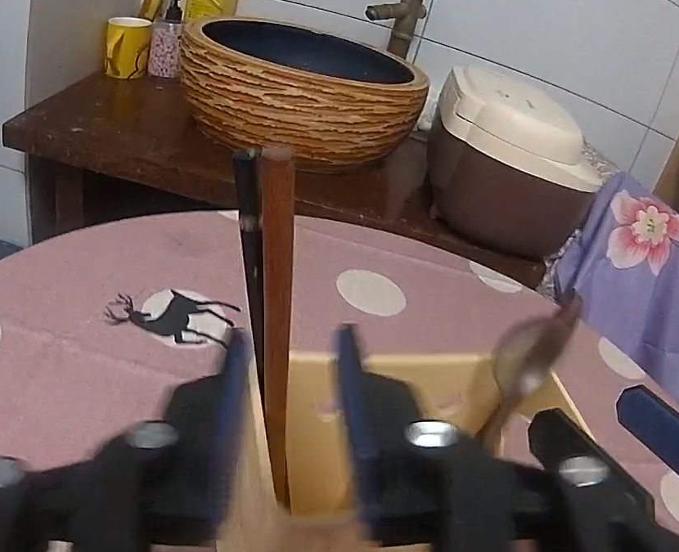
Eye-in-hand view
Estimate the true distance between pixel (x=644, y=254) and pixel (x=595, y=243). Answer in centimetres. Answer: 7.8 centimetres
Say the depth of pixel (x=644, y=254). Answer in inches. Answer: 24.8 inches
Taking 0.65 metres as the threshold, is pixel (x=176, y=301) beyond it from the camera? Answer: no
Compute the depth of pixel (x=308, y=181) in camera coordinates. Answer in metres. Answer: 0.657 metres
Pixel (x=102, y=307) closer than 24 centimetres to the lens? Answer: no
